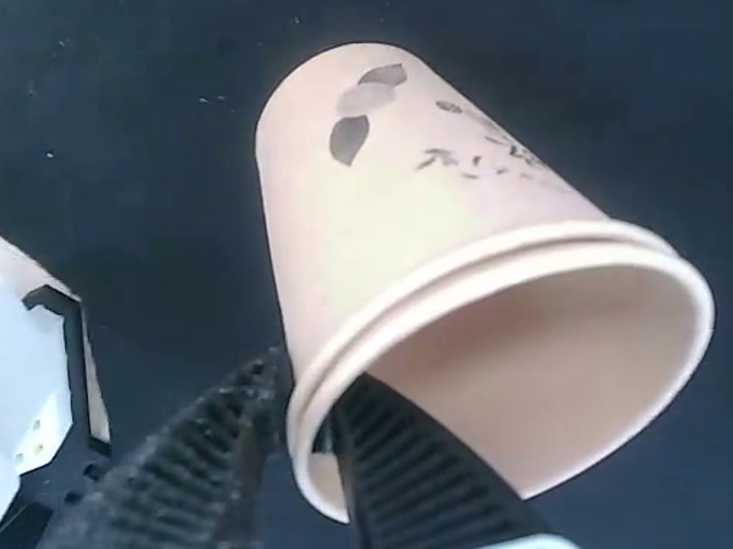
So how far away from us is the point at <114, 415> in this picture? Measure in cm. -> 24.6
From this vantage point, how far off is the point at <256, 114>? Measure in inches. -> 7.9
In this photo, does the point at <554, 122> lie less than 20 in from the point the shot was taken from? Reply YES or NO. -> YES
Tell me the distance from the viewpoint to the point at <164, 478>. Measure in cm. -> 9.4
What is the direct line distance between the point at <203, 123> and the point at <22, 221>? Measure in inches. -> 2.7
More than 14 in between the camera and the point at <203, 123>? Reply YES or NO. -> NO
